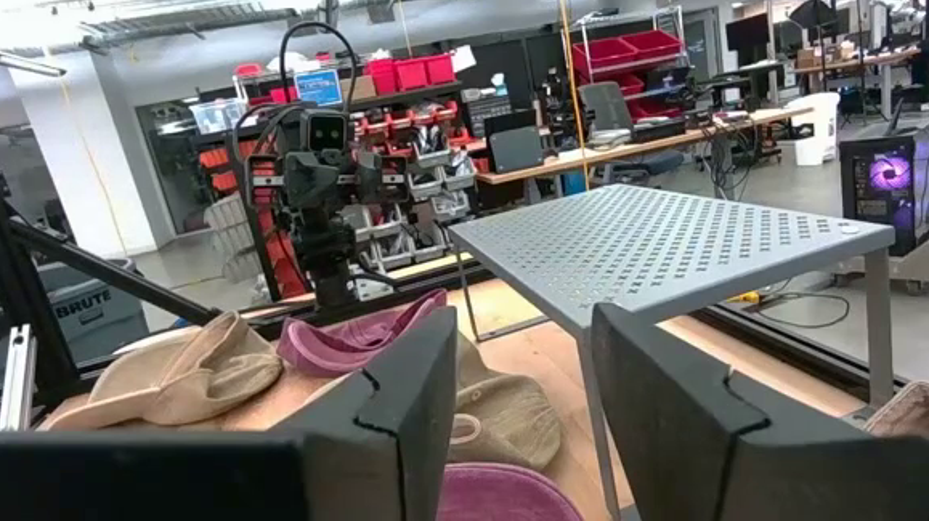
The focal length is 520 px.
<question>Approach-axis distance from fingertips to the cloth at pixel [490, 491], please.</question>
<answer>Roughly 13.3 cm.</answer>
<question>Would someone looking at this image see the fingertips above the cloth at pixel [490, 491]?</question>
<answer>Yes.</answer>
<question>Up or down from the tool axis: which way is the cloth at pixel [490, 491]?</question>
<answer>Down.</answer>
